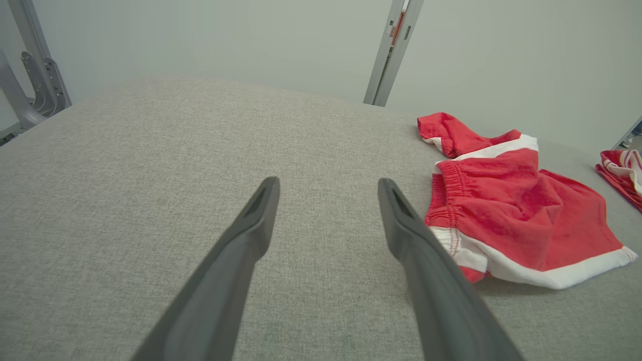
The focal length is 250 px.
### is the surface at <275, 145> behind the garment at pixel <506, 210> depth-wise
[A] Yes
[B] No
[A] Yes

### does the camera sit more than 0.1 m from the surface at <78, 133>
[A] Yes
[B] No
[A] Yes

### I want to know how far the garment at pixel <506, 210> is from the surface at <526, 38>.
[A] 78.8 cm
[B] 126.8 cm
[A] 78.8 cm

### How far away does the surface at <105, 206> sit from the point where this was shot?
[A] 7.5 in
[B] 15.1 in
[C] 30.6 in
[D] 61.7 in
[A] 7.5 in

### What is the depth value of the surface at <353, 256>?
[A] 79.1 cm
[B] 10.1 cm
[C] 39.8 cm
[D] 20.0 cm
[D] 20.0 cm

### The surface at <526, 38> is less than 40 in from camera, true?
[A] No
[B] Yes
[B] Yes

